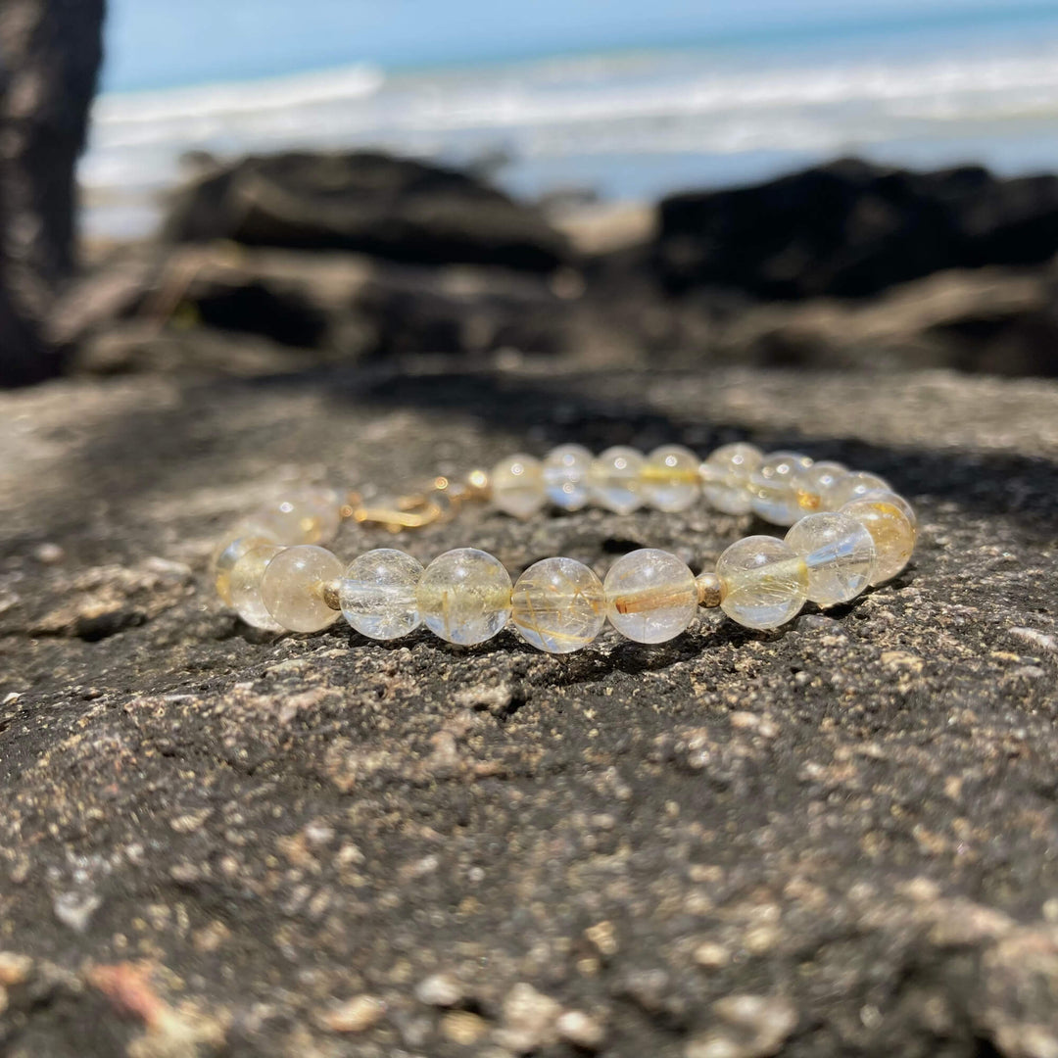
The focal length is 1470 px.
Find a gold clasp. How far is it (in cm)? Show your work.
Pixel: (418, 504)
Edge pixels: (342, 516), (488, 490)
Apparent size = sqrt((488 - 342)^2 + (516 - 490)^2) = 148 px
True size: about 1.6 cm
Depth = focal length * true size / apparent size = 1470 * 1.6 / 148 = 15.9 cm
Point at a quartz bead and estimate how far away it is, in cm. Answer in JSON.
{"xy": [558, 605], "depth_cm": 12.9}
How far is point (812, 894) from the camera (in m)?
0.106
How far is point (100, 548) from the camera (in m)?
0.156
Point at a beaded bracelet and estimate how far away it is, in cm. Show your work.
Pixel: (567, 592)
Edge pixels: (218, 576), (916, 523)
Apparent size = sqrt((916 - 218)^2 + (576 - 523)^2) = 700 px
True size: about 6.4 cm
Depth = focal length * true size / apparent size = 1470 * 6.4 / 700 = 13.4 cm
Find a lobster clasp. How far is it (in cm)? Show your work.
Pixel: (397, 512)
Edge pixels: (343, 512), (444, 512)
Apparent size = 444 - 343 = 101 px
True size: about 1.1 cm
Depth = focal length * true size / apparent size = 1470 * 1.1 / 101 = 16.0 cm
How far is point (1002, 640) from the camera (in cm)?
12.4
